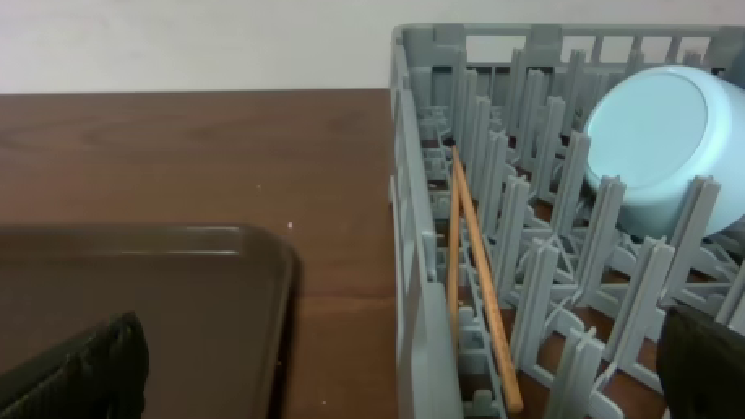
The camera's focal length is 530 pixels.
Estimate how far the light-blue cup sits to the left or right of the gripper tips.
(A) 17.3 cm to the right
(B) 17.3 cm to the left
(A)
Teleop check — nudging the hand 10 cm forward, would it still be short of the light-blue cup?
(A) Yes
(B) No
(A)
